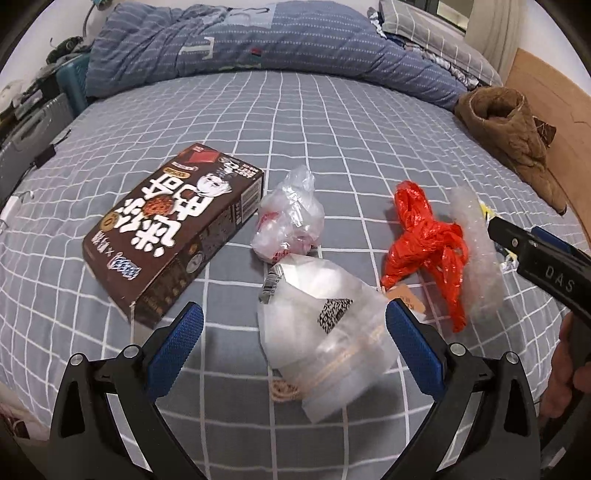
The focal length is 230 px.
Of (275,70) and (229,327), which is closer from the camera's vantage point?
(229,327)

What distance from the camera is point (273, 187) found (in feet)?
0.803

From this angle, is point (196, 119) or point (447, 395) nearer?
point (447, 395)

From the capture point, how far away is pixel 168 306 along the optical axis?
0.149m

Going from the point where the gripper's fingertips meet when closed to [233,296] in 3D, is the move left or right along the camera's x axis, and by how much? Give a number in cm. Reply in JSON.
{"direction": "left", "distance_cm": 4.6}

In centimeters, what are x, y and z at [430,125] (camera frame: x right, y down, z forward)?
(36.9, -31.5, 47.0)

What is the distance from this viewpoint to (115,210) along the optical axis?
14.6cm

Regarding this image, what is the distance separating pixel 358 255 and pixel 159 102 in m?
0.600

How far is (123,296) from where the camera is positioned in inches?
4.38

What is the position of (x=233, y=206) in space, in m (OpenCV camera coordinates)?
(-0.047, -0.028, 0.173)

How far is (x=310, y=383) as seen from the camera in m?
0.122

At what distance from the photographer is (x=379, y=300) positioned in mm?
168

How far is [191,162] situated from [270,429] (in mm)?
225

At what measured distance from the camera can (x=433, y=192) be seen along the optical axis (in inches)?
10.75

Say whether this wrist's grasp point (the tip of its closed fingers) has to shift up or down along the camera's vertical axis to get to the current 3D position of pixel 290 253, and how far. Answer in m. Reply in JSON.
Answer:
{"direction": "up", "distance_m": 0.027}

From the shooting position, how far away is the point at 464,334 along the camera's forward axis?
0.508 ft

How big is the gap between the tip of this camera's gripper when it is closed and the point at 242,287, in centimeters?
6.1

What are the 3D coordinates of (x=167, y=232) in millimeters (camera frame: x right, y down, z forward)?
(-88, -7, 141)

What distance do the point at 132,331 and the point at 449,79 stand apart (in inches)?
42.48

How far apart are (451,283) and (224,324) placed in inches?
7.19

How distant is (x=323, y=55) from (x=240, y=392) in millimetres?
819

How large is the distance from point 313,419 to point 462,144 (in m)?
0.655

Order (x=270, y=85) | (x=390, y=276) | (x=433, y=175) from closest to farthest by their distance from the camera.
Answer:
(x=390, y=276) < (x=433, y=175) < (x=270, y=85)

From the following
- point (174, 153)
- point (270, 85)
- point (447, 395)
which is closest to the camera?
point (447, 395)

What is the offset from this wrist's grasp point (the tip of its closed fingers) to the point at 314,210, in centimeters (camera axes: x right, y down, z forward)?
(1.6, -5.8, 3.3)

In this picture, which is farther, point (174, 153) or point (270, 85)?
point (270, 85)

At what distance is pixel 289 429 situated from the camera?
4.48 inches
